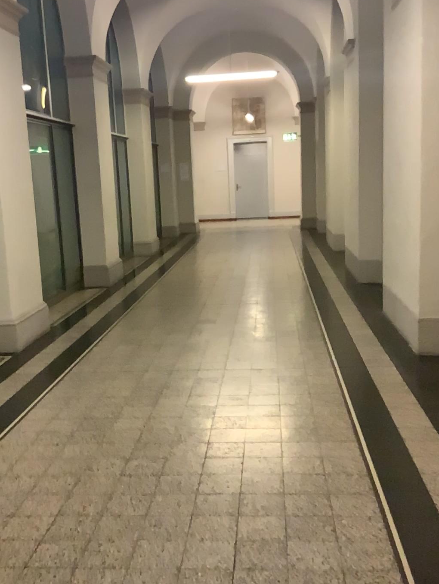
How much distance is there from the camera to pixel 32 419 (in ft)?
13.8

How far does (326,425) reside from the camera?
3.93 meters

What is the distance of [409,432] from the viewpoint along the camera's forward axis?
3762 millimetres

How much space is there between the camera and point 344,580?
247cm

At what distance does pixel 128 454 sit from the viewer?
143 inches

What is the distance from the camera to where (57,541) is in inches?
110

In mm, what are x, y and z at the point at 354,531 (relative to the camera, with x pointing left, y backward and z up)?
(-541, -2789, -962)

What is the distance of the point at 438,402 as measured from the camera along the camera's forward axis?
13.7 feet

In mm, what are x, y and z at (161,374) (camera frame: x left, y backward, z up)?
(421, -4971, -592)

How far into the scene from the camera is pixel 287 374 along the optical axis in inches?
192

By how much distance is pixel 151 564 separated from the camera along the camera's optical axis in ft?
8.58

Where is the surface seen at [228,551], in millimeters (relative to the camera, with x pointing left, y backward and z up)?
(-36, -2683, -1003)
